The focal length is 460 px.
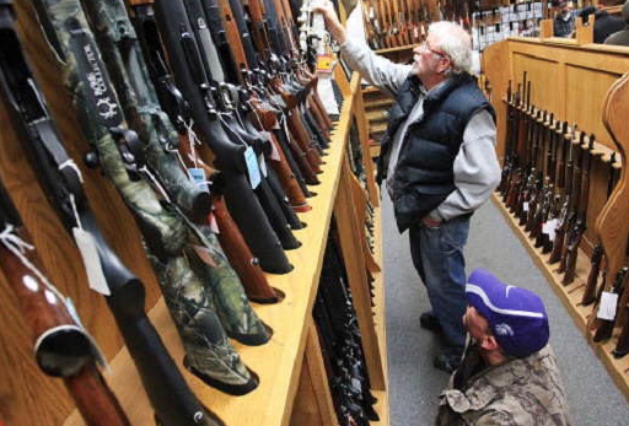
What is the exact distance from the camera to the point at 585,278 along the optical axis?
107 inches

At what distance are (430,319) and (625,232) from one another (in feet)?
3.55

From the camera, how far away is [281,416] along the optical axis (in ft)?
1.69

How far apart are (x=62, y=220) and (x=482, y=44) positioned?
598 centimetres

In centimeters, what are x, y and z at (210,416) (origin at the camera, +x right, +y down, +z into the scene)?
(-11, 22, 50)

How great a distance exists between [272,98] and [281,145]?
126mm

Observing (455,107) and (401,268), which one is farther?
(401,268)

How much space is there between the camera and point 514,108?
3.78m

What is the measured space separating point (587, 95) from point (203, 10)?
2490 millimetres

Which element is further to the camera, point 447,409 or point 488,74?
point 488,74

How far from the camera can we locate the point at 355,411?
141 centimetres

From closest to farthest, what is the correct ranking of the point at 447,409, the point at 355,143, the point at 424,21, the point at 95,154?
the point at 95,154, the point at 447,409, the point at 355,143, the point at 424,21

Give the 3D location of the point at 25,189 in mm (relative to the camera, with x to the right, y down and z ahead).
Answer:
(-332, -27, 514)

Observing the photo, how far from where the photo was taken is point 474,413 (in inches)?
48.9

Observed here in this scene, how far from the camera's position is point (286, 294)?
0.72m

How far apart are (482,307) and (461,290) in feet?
3.09

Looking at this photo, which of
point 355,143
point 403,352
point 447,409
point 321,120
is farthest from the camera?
point 355,143

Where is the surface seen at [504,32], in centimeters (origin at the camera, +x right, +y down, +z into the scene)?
(231, -220, 553)

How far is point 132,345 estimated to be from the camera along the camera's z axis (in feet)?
1.56

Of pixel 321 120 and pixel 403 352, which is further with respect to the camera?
pixel 403 352

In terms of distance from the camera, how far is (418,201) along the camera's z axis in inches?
83.3

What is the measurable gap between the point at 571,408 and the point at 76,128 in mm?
2277

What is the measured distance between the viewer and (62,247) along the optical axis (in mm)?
560
